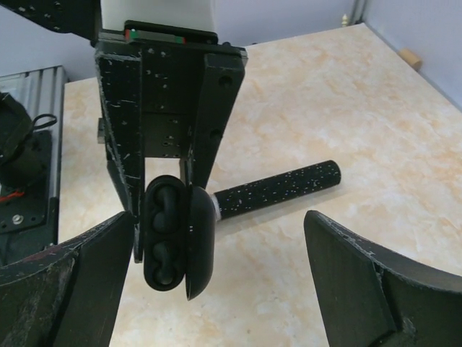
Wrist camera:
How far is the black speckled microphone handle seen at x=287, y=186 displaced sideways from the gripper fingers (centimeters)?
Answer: 8.9cm right, more or less.
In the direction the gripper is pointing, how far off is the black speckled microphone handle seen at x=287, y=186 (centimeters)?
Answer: About 19.3cm, forward only.
